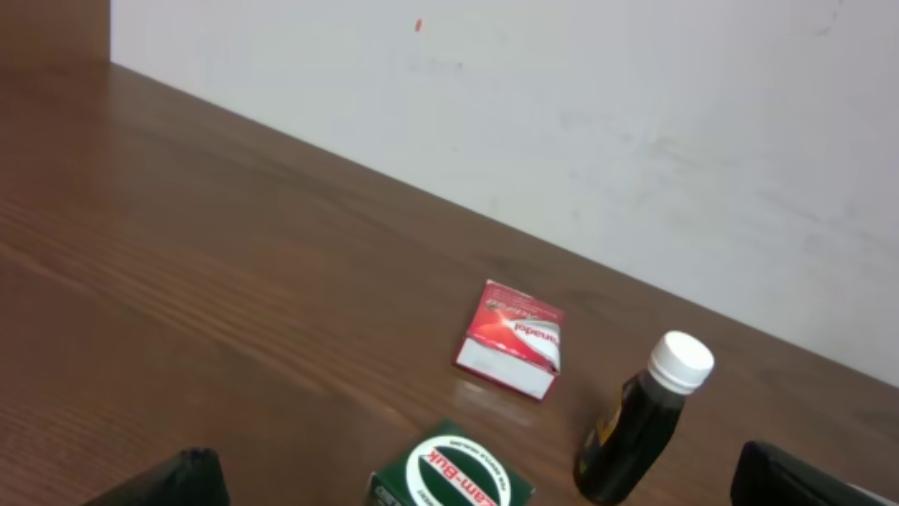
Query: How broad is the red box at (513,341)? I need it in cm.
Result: 6.5 cm
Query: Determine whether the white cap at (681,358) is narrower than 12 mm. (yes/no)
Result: no
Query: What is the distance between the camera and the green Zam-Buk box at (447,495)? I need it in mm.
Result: 258 mm
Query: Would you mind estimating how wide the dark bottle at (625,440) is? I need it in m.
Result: 0.033 m
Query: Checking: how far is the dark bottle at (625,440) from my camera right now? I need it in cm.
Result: 29.9 cm
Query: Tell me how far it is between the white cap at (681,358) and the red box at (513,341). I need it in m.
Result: 0.124 m
